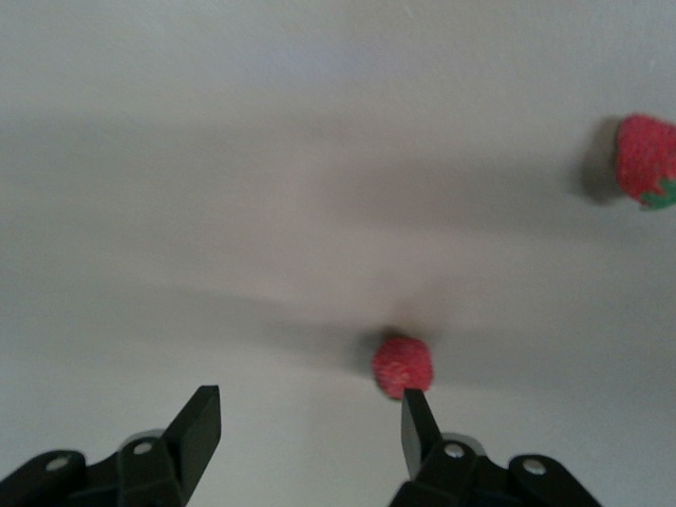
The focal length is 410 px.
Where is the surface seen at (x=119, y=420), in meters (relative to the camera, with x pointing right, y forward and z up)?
(-0.150, 0.276, -0.113)

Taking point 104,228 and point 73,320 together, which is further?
point 73,320

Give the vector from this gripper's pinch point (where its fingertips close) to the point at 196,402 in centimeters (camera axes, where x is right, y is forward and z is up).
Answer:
(-3.7, -2.9, 1.1)

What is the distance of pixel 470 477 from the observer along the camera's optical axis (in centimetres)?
9.9

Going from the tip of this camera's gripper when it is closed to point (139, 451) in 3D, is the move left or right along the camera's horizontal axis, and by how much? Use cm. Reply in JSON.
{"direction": "left", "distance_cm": 4.2}

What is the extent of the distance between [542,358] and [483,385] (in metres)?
0.04

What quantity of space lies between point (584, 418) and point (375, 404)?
0.396ft

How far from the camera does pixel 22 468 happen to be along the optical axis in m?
0.10

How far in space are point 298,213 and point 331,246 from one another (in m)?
0.02

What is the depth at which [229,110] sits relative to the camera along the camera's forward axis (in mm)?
188

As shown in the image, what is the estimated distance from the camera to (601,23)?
16.0 centimetres

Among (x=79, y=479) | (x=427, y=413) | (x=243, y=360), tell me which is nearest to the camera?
(x=79, y=479)

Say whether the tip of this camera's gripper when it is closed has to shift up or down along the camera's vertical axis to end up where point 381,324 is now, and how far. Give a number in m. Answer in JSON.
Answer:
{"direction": "up", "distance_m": 0.022}

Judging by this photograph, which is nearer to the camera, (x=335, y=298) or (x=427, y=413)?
(x=427, y=413)

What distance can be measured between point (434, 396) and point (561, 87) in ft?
0.57

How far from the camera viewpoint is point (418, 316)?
0.721 feet

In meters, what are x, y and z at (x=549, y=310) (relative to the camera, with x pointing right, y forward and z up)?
(0.108, 0.210, -0.028)

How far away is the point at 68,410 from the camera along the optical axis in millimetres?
277

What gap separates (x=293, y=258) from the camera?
21.4cm

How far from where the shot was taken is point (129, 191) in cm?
20.9

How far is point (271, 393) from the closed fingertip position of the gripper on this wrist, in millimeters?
97

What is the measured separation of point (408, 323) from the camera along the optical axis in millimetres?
222

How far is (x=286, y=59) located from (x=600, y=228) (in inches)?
6.44

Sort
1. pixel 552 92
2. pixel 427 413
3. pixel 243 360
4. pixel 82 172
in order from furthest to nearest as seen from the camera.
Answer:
pixel 243 360 > pixel 82 172 > pixel 552 92 > pixel 427 413

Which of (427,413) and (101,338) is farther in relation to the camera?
(101,338)

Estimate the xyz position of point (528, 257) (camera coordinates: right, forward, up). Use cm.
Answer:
(9.2, 20.0, -0.1)

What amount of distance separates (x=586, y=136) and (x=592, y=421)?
0.16m
